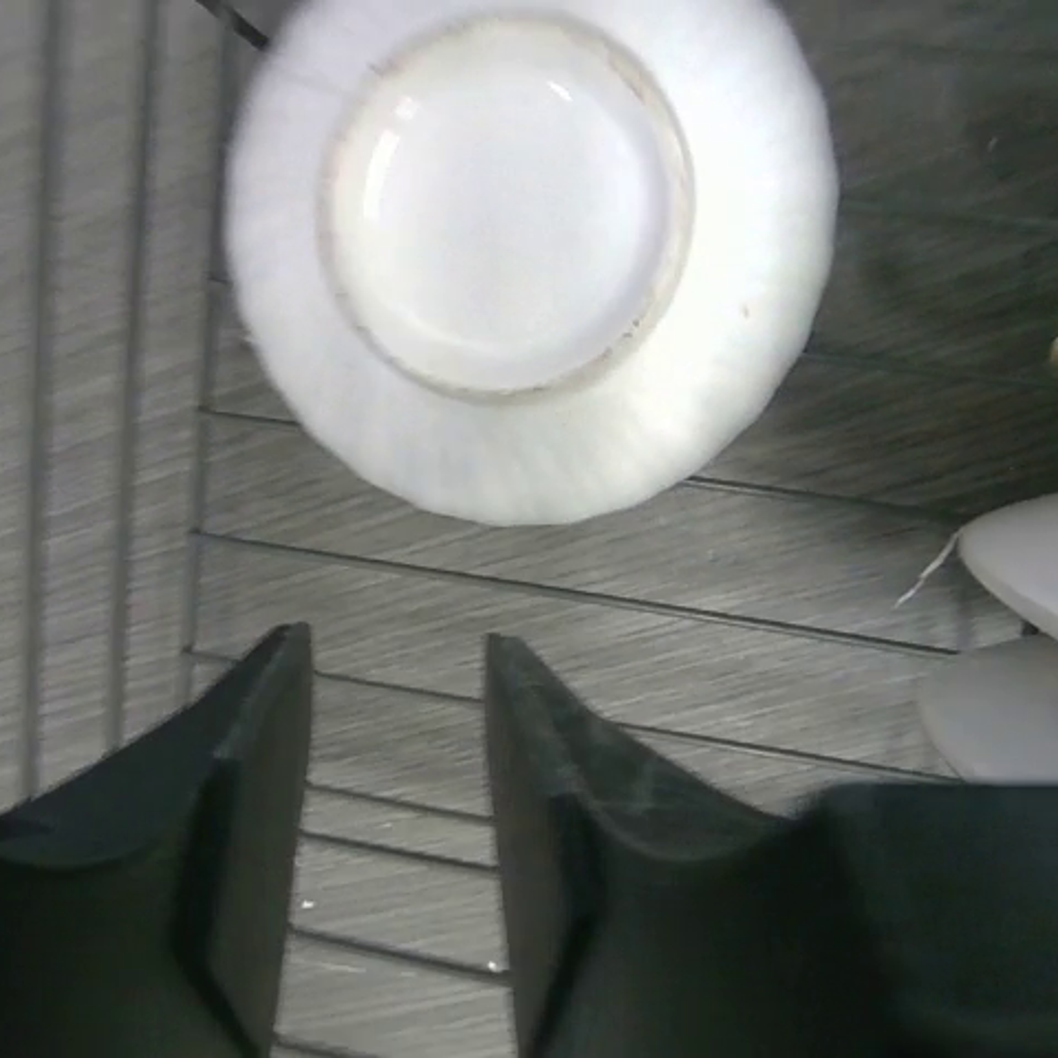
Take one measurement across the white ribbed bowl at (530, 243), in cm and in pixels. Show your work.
True size ≈ 10.0 cm
Edges: (230, 262), (829, 262)
Size in pixels = 829 - 230 = 599 px
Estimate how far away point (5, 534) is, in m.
0.266
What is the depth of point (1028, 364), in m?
0.214
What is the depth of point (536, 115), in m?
0.136
